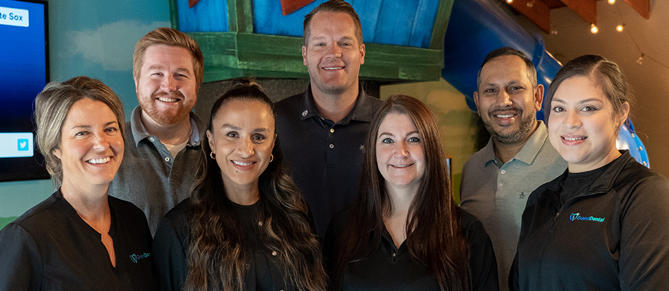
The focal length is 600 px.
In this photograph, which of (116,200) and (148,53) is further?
(148,53)

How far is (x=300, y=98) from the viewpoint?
115 inches

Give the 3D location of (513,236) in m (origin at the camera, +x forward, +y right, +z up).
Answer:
(2.44, 0.73, -0.37)

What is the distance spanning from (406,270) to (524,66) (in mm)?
1215

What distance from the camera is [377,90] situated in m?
4.41

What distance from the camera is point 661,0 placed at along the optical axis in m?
8.49

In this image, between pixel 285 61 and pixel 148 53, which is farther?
pixel 285 61

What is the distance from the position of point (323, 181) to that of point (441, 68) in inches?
67.3

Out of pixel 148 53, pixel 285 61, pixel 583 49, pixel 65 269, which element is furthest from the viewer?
pixel 583 49

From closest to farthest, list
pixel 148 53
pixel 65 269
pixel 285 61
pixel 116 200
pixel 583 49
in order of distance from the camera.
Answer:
1. pixel 65 269
2. pixel 116 200
3. pixel 148 53
4. pixel 285 61
5. pixel 583 49

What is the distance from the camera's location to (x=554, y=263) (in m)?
1.81

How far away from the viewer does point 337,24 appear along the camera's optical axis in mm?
2781

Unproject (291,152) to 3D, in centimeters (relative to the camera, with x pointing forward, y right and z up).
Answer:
(284, -20, -3)

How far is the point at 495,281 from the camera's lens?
2.01 m

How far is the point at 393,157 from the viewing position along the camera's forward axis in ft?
6.62

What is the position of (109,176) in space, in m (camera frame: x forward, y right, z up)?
(1.86, -0.70, -0.10)

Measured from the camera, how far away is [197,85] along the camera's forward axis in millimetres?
2651

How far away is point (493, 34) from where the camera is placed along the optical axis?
479 cm

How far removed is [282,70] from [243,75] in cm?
25

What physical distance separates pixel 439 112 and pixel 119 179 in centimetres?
739

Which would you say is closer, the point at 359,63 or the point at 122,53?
the point at 359,63

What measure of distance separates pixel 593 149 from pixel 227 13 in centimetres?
210

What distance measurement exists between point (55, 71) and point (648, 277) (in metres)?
3.36
